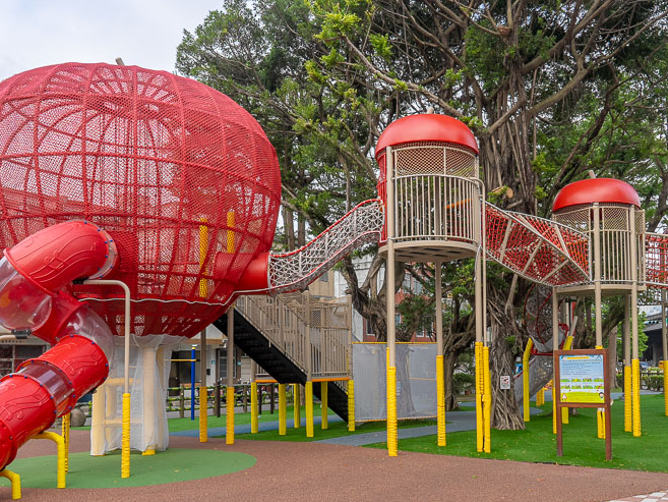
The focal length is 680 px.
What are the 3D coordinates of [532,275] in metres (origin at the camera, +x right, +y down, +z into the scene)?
(4.52, 0.56, 15.09)

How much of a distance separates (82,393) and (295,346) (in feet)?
18.8

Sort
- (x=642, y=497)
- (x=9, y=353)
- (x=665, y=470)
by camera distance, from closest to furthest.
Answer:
(x=642, y=497)
(x=665, y=470)
(x=9, y=353)

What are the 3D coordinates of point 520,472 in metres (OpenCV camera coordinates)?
(2.86, 3.41, 10.01)

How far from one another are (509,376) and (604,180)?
531 cm

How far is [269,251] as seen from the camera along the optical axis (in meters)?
14.2

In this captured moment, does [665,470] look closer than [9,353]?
Yes

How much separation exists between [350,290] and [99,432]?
9720mm

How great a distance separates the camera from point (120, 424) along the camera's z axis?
13167 millimetres

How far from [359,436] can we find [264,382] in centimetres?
339

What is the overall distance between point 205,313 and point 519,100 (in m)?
9.27

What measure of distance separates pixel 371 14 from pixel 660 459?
38.4 feet

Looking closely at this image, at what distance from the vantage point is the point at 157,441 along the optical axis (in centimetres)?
1343

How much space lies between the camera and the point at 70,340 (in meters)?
11.0

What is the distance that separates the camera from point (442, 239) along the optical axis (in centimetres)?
1281

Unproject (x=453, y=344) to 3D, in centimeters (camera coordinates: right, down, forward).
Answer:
(379, 295, 2098)

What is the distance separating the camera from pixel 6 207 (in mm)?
11315

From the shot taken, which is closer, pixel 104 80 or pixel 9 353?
pixel 104 80

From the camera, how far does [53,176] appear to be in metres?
11.2

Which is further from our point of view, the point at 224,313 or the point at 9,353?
the point at 9,353

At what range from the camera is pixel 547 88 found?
63.9 feet

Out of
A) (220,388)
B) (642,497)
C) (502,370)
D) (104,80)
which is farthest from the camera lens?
(220,388)

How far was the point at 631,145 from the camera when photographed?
19.4 meters
